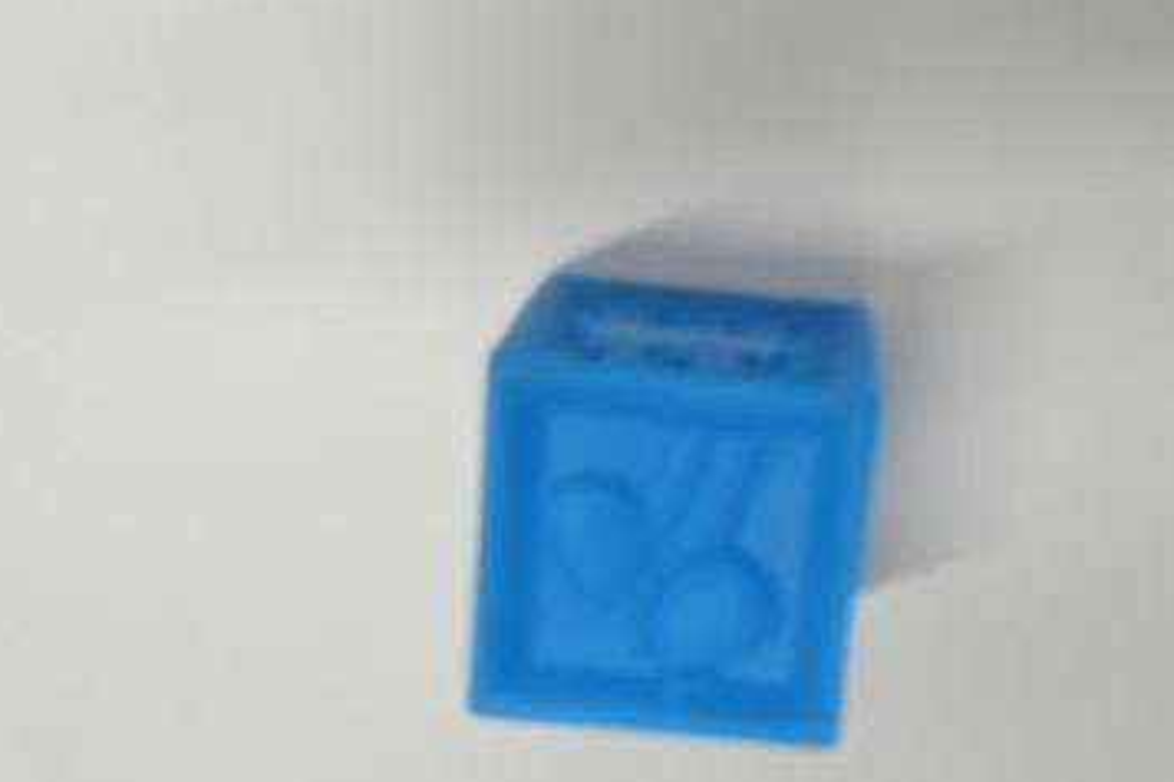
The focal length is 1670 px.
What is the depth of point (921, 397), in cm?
27.7
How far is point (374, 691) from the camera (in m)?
0.294
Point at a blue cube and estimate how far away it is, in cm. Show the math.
Location: (680, 437)
Edge pixels: (485, 490), (863, 525)
Apparent span = sqrt((863 - 485)**2 + (525 - 490)**2) = 380 px
Real span ~ 5.2 cm
Distance = focal length * real span / apparent span = 1670 * 5.2 / 380 = 22.9 cm
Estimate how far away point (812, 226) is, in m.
0.268
